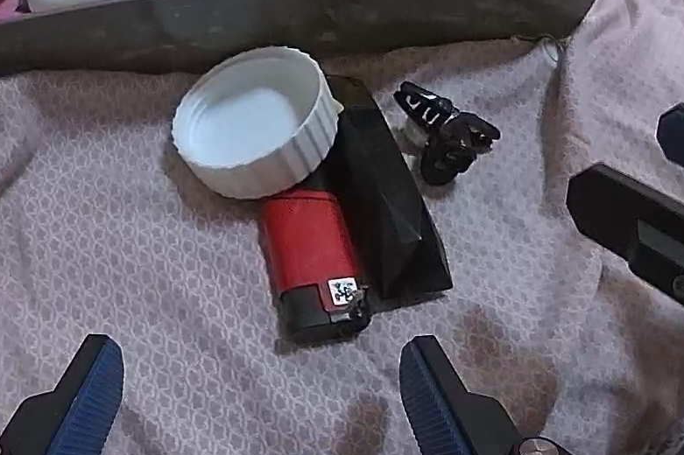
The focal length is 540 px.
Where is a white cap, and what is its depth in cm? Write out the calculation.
Pixel: (254, 122)
Endpoints: (193, 172), (324, 74)
Apparent size = sqrt((324 - 193)**2 + (172 - 74)**2) = 164 px
Actual size ~ 4.8 cm
Distance from the camera = focal length * actual size / apparent size = 540 * 4.8 / 164 = 15.8 cm
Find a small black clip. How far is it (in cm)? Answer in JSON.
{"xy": [447, 135], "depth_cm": 17.3}
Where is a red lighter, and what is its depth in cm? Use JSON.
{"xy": [315, 257], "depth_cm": 15.0}
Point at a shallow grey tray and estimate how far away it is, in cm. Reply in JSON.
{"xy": [188, 25], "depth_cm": 16.2}
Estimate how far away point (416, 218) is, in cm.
15.0
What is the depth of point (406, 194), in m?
0.15
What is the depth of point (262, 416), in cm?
13.5
